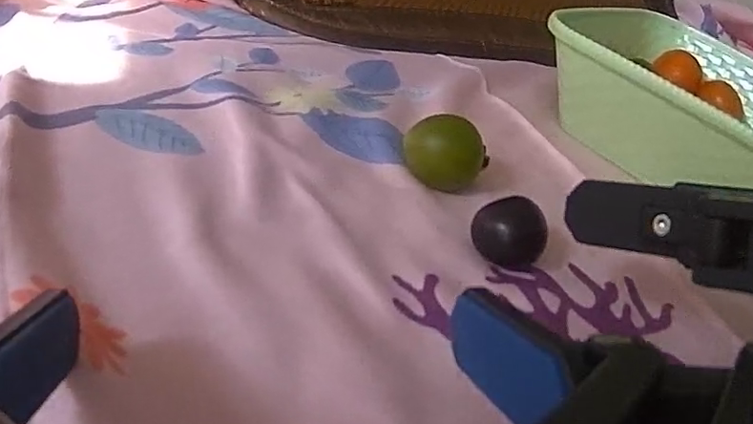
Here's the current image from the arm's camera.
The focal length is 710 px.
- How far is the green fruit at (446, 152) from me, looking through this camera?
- Around 25.8 centimeters
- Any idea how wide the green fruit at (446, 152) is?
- Around 3.0 centimeters
